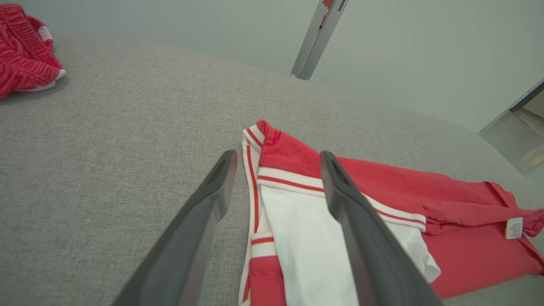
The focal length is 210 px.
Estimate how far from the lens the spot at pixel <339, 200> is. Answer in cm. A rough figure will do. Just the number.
8
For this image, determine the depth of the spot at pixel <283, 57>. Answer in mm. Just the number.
681
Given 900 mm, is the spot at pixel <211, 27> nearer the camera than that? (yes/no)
yes
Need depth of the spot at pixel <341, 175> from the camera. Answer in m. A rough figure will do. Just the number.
0.09
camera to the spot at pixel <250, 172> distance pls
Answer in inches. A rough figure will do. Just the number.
8
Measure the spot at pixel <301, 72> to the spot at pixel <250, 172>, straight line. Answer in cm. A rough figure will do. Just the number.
61
